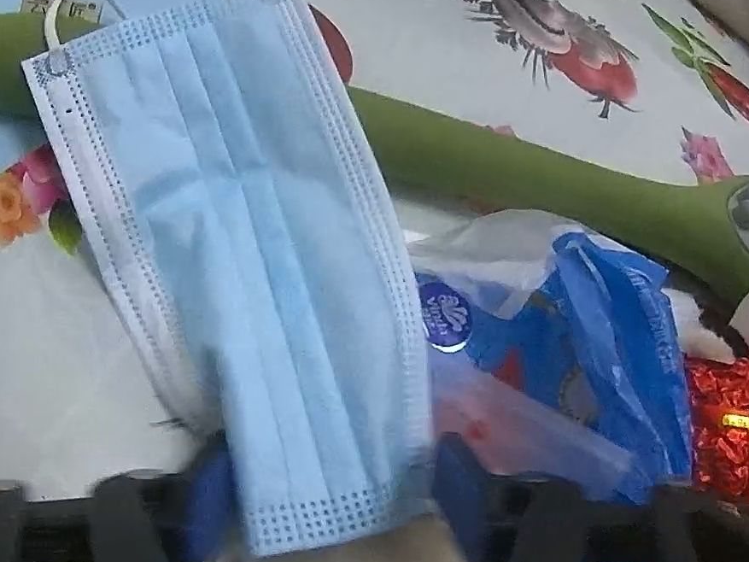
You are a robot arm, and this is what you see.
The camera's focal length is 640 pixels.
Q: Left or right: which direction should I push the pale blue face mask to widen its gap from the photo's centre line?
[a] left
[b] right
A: a
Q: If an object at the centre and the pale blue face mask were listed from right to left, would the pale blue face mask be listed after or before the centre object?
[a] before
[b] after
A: b
